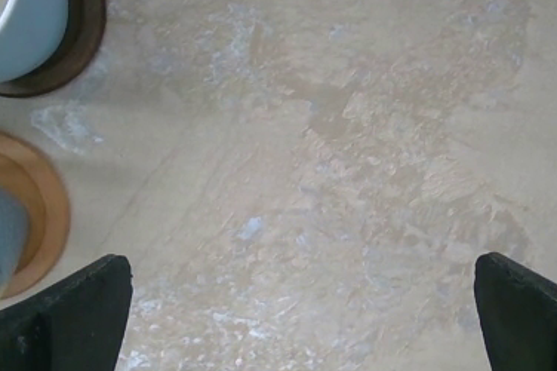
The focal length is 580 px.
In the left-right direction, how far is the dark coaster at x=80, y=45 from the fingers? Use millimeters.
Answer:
About 114 millimeters left, I think.
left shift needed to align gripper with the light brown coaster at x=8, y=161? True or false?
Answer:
True
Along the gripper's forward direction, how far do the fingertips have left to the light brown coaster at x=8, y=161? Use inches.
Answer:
Looks like 4.8 inches.
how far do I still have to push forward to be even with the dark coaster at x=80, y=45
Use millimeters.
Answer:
168 millimeters along the approach axis.
